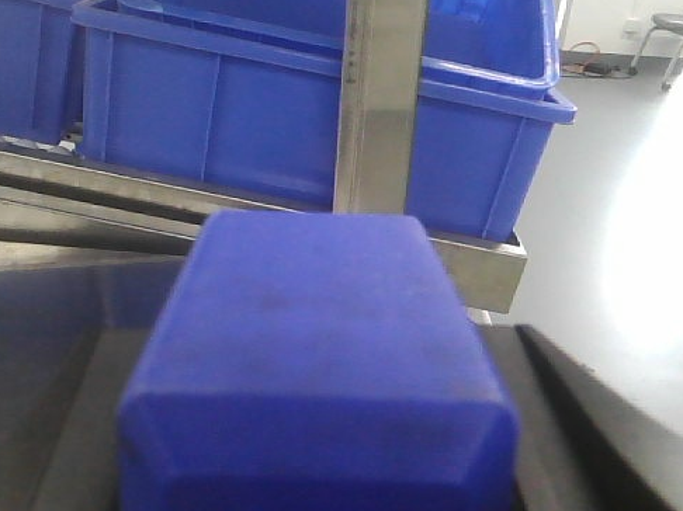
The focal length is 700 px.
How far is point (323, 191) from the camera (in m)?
0.693
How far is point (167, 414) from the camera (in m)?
0.071
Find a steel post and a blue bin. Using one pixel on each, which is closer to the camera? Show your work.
Steel post: pixel (389, 24), depth ≈ 55.1 cm
Blue bin: pixel (252, 111), depth ≈ 66.8 cm
Compare the depths: 55.1 < 66.8
Closer: steel post
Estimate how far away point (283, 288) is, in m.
0.093
